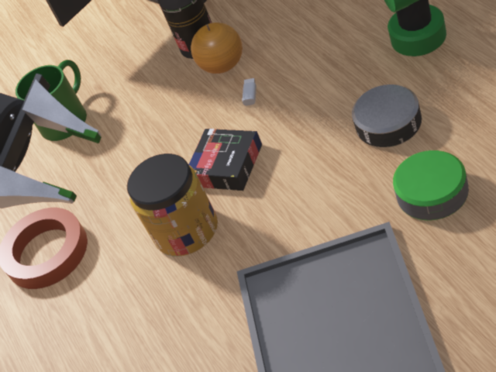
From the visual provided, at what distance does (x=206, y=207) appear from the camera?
1.171 m

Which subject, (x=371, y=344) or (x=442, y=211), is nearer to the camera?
(x=371, y=344)

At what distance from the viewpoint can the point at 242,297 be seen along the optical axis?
1114 mm

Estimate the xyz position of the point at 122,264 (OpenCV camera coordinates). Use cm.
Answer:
(-15.8, 9.9, 121.4)

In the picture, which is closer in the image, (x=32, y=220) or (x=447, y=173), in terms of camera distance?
(x=447, y=173)

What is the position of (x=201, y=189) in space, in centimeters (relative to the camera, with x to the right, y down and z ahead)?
(-5.6, 0.4, 116.2)

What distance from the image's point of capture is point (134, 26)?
1.535 m

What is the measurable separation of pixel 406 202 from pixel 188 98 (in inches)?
16.15

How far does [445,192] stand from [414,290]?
0.123 m

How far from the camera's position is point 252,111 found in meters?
1.329

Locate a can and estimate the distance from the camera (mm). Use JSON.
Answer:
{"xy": [431, 185], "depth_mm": 1109}

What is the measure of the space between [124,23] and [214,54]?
26.0cm

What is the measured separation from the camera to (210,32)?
135.8 cm

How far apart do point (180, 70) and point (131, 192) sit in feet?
1.128

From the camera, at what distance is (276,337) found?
3.523 ft

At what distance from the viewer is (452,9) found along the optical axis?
134.7 centimetres

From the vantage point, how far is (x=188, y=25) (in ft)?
4.569

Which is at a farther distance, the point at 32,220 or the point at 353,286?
the point at 32,220
